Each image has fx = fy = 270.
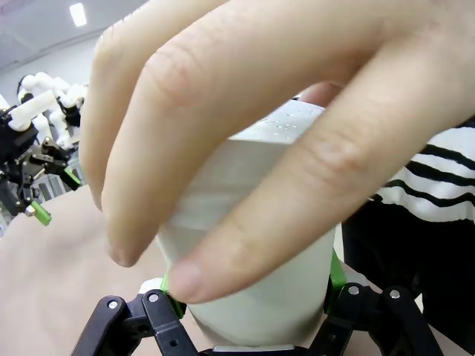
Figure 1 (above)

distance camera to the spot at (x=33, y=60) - 428.7 cm
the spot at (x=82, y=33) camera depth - 436.3 cm
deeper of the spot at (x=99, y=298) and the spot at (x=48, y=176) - the spot at (x=48, y=176)
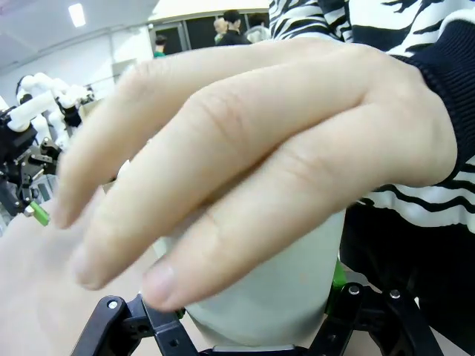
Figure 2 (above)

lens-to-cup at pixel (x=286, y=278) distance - 9.4 cm
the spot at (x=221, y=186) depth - 8.2 cm
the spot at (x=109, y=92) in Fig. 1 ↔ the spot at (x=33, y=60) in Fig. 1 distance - 672.6 cm
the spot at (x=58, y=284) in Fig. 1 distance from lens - 32.8 cm
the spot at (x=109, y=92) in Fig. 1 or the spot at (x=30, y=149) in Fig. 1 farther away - the spot at (x=30, y=149) in Fig. 1
